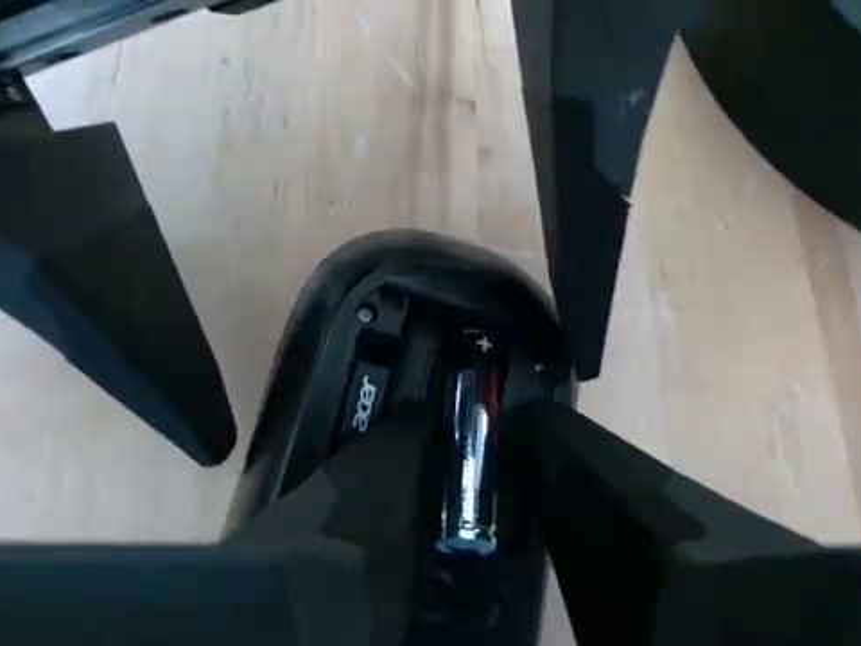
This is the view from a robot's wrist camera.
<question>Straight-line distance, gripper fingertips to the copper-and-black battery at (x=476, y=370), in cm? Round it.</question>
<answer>roughly 2 cm</answer>
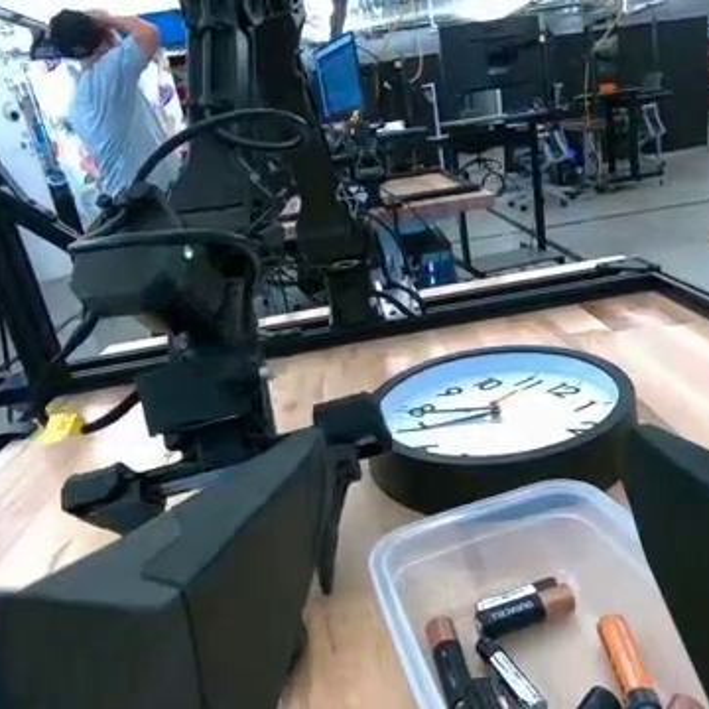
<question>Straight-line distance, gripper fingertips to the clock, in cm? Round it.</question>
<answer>roughly 36 cm</answer>
